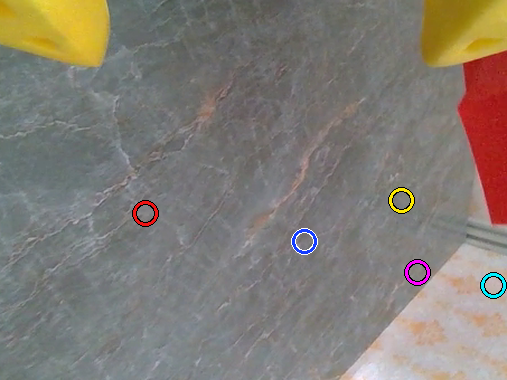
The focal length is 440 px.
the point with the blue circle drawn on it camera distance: 0.38 metres
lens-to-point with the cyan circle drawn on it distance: 0.68 metres
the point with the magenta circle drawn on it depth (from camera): 0.61 metres
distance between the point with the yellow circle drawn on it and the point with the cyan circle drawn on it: 0.31 metres
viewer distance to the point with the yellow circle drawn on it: 0.51 metres
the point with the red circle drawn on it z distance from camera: 0.25 metres
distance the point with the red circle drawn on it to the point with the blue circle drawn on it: 0.17 metres
